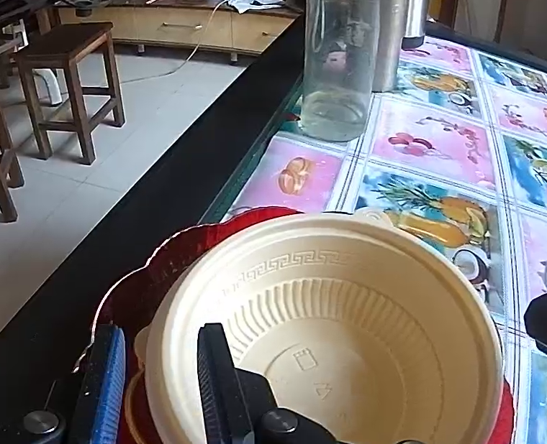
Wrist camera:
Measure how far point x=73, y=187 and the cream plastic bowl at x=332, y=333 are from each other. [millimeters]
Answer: About 1443 mm
